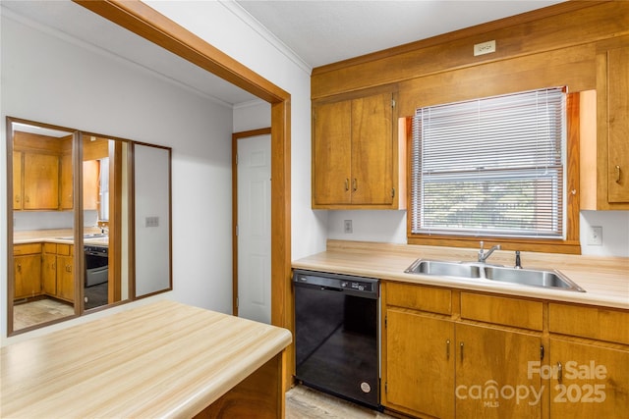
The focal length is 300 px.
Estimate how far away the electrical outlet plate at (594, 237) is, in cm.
198.0
